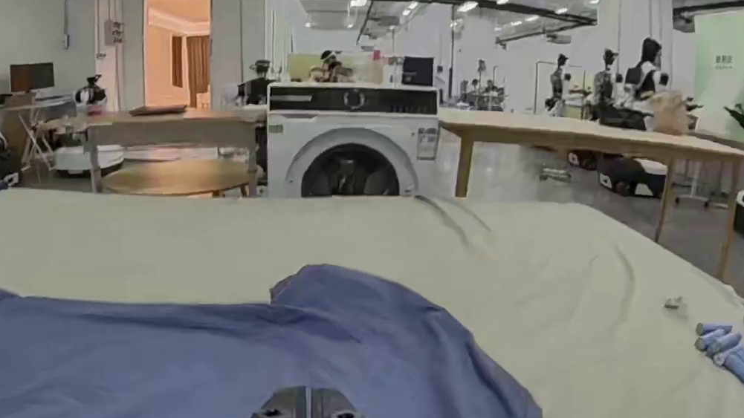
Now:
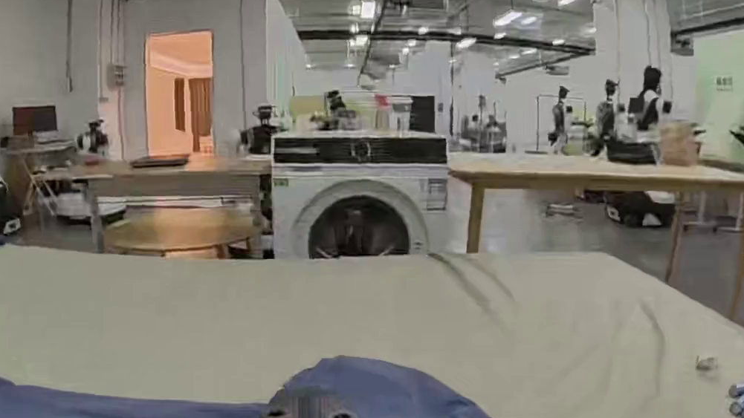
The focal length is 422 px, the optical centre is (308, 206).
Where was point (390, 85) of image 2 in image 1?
[390, 45]
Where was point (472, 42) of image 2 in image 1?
[473, 6]
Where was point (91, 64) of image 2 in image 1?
[89, 21]
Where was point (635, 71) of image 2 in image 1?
[634, 42]
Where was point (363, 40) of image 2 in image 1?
[363, 0]
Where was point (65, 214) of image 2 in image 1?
[62, 169]
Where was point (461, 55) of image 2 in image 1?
[463, 19]
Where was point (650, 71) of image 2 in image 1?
[649, 43]
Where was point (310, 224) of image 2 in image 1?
[303, 170]
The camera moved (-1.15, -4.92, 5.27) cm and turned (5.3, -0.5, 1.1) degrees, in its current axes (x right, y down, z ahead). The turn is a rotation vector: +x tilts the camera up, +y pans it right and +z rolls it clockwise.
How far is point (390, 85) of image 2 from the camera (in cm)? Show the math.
In image 1: (390, 45)
Lens distortion: too large to triangulate
Depth ≈ 785.4 cm
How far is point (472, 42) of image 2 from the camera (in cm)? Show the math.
In image 1: (473, 6)
Lens distortion: too large to triangulate
Depth ≈ 760.0 cm
